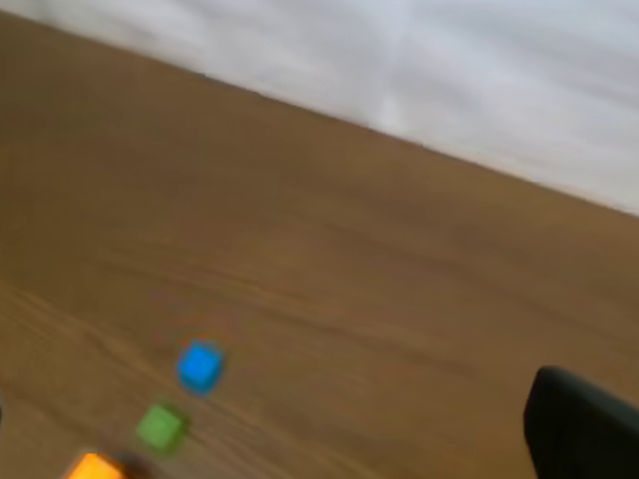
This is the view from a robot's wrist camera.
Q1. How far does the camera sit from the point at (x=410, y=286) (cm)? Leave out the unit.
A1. 54.4

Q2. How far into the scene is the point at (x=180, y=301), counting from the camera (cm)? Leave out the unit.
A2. 50.5

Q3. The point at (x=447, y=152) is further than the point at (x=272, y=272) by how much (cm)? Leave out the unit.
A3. 13.2

